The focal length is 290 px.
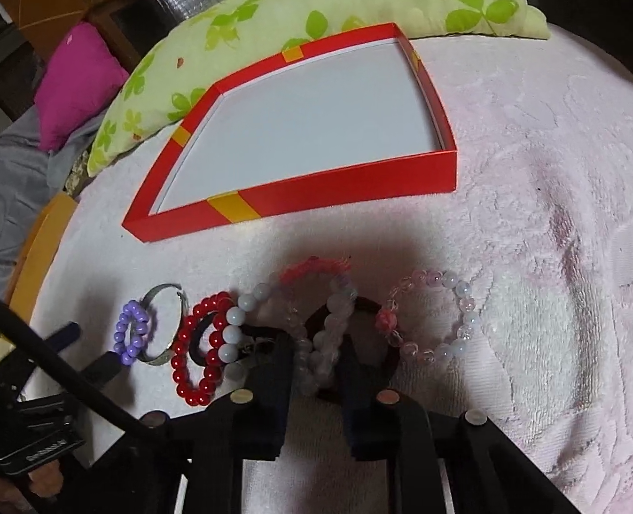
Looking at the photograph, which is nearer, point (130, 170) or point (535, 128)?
point (535, 128)

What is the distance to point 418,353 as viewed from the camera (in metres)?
0.12

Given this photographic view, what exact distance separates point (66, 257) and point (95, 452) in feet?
1.20

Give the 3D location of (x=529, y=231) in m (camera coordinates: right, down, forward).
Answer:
(0.114, -0.014, 0.124)

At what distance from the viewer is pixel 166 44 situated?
36.7cm

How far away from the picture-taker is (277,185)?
0.16 meters

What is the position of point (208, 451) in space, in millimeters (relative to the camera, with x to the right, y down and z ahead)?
(-25, 45, 53)

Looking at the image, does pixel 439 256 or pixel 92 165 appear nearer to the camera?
pixel 439 256

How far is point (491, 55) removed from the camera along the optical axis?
215 millimetres

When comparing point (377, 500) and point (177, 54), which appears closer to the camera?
point (377, 500)

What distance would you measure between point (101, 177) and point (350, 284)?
62.3cm

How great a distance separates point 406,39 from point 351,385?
0.30 metres

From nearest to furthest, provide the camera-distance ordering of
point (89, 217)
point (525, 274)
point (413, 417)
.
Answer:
point (413, 417)
point (525, 274)
point (89, 217)

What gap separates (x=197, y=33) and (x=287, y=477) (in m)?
0.55

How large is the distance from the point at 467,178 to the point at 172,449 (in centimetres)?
19.0

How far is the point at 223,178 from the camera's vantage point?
0.762ft

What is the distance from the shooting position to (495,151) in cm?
15.7

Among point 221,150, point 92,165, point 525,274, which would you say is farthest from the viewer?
point 92,165

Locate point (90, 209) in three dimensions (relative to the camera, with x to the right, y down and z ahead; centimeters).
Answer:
(-40.5, -9.0, 39.9)

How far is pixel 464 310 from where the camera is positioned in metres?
0.12

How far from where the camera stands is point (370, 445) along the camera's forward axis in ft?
0.21

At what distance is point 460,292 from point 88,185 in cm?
77.3

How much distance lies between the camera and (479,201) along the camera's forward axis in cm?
14.4
